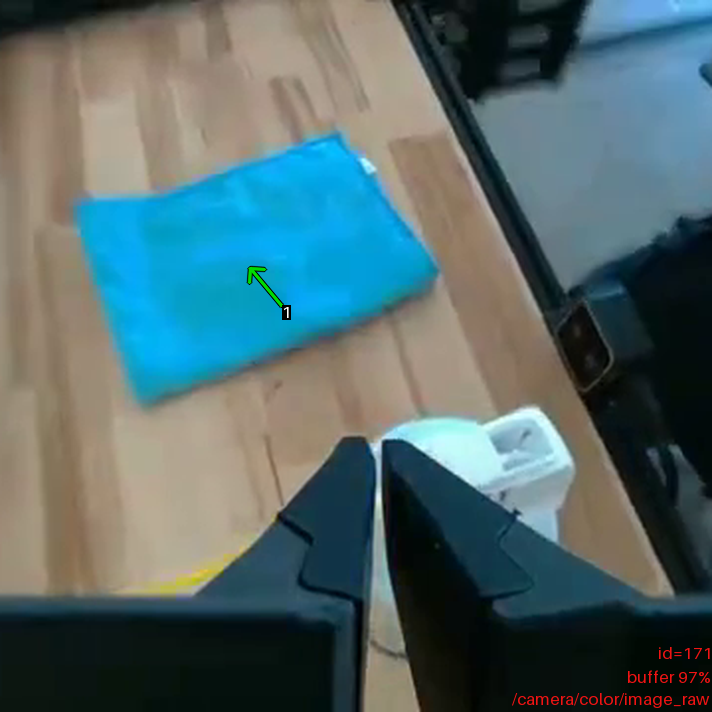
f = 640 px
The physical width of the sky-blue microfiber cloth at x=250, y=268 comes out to eight inches.
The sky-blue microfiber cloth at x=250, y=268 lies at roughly seventeen inches from the camera.
